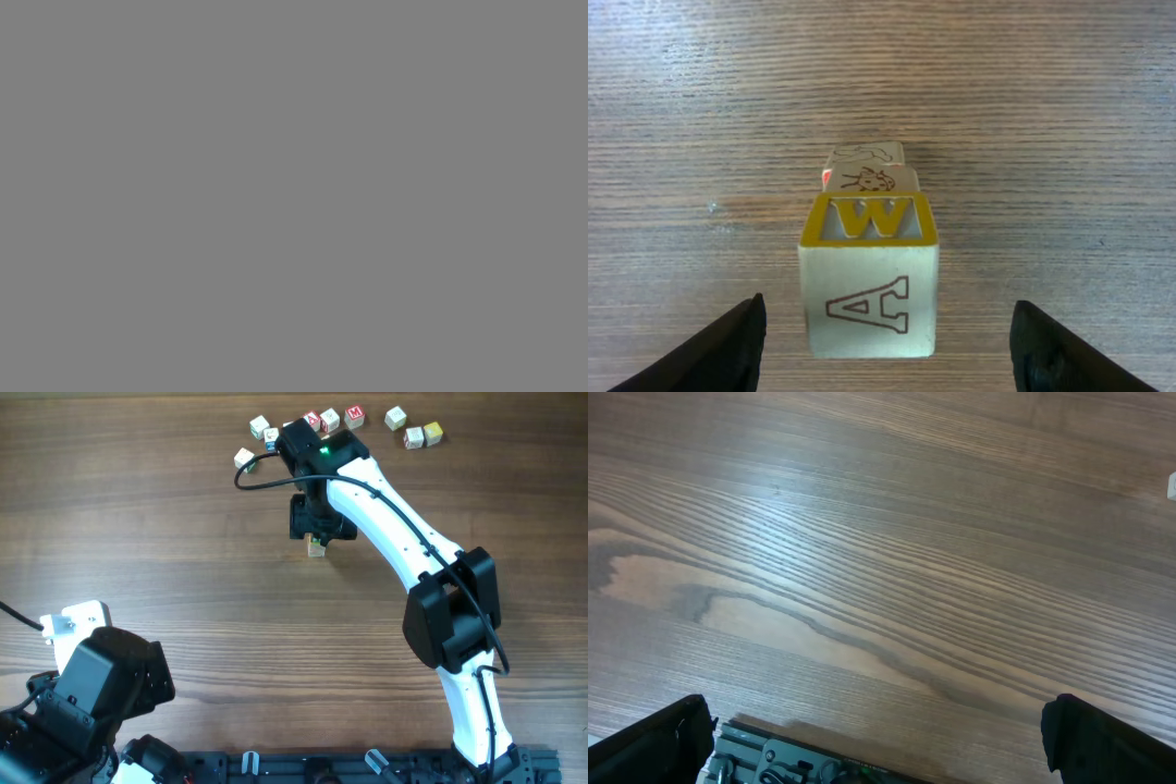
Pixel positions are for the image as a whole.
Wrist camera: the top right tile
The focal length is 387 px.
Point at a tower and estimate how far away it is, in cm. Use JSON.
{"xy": [867, 280], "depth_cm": 8.4}
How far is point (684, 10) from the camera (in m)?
0.147
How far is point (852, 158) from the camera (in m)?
0.147
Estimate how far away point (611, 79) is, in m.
0.156
